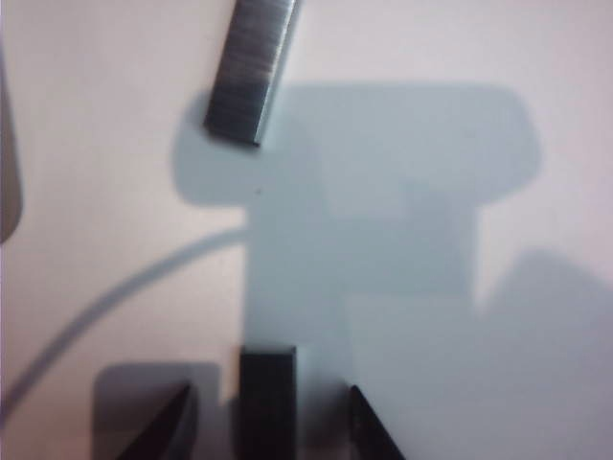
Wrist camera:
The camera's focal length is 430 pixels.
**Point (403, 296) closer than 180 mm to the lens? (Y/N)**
Y

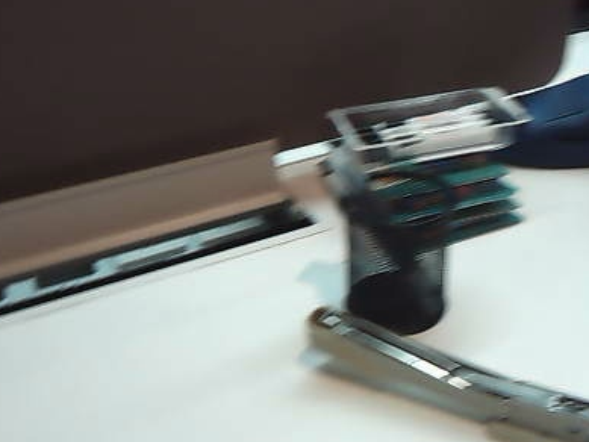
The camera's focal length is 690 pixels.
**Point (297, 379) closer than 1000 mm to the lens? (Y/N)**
Y

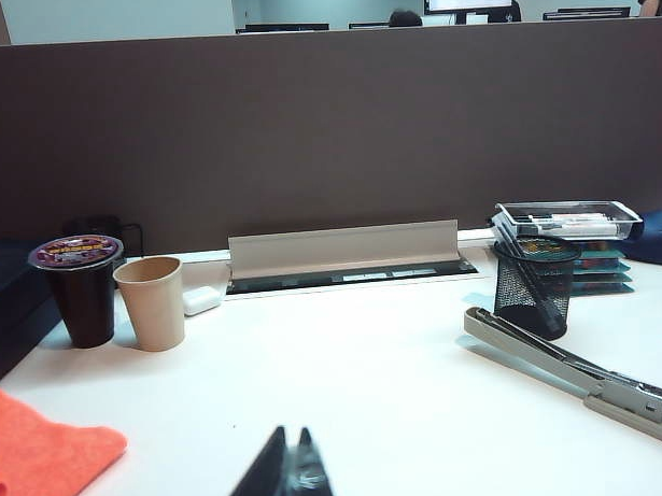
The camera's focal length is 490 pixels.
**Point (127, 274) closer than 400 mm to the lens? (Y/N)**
N

